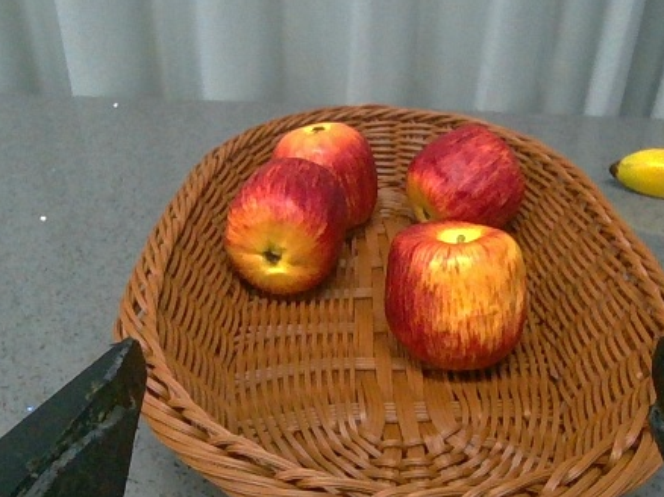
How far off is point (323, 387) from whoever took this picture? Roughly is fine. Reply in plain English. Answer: The photo places point (323, 387) at a depth of 29 cm.
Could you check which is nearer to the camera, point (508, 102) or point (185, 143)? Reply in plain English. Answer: Comparing point (508, 102) and point (185, 143), the smaller distance from the camera belongs to point (185, 143).
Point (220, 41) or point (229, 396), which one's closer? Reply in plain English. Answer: Between point (229, 396) and point (220, 41), the one closer to the camera is point (229, 396).
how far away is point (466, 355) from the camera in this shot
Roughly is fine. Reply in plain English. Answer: From the look of it, point (466, 355) is 27 cm from the camera.
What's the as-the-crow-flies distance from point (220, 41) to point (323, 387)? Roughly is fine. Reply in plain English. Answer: The distance of point (220, 41) from point (323, 387) is about 47 cm.
